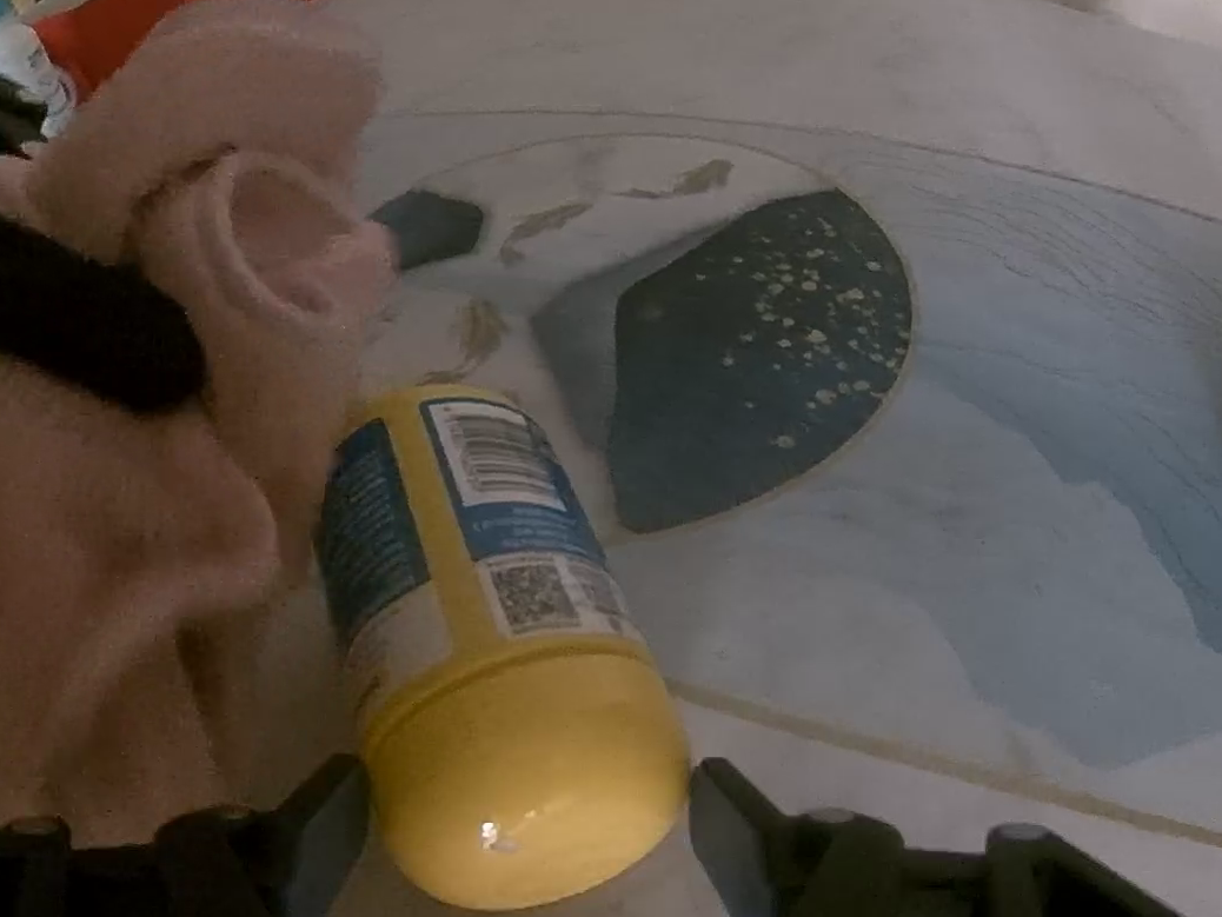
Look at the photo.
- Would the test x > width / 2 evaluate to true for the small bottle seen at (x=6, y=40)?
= no
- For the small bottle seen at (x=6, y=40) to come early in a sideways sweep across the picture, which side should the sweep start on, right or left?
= left
